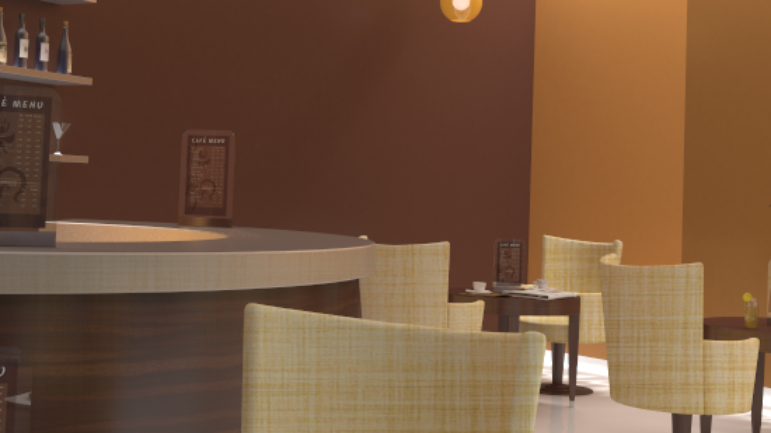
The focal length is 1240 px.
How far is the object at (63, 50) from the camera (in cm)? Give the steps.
Opposite edges: (64, 21), (64, 74)
Physical span ~ 28.7 cm
Span in the image = 74 - 21 = 53 px
Distance from the camera = focal length * physical span / span in the image = 1240 * 28.7 / 53 = 671.5 cm
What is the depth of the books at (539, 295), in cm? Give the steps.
Opposite edges: (501, 293), (577, 293)
Physical span ~ 46.3 cm
Span in the image = 577 - 501 = 76 px
Distance from the camera = focal length * physical span / span in the image = 1240 * 46.3 / 76 = 755.4 cm
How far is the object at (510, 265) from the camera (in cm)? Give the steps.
Opposite edges: (511, 240), (507, 288)
Physical span ~ 30.4 cm
Span in the image = sqrt((511 - 507)**2 + (288 - 240)**2) = 48 px
Distance from the camera = focal length * physical span / span in the image = 1240 * 30.4 / 48 = 785.3 cm
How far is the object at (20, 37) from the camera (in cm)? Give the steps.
Opposite edges: (22, 14), (21, 68)
Physical span ~ 28.0 cm
Span in the image = sqrt((22 - 21)**2 + (68 - 14)**2) = 54 px
Distance from the camera = focal length * physical span / span in the image = 1240 * 28.0 / 54 = 643.0 cm
